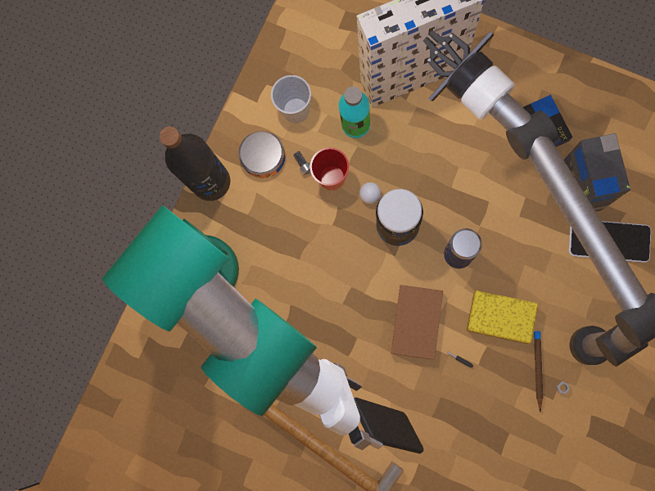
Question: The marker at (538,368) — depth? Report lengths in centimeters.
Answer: 140 centimeters

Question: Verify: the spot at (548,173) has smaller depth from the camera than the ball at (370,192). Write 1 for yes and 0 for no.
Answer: 1

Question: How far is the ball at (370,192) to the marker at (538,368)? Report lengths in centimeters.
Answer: 43 centimeters

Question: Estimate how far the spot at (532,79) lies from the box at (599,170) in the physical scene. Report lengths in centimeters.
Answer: 29 centimeters

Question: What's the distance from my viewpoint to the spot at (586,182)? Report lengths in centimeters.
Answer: 131 centimeters

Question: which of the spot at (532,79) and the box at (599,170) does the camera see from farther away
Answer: The spot at (532,79)

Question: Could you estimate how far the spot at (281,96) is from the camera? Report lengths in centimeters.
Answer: 147 centimeters

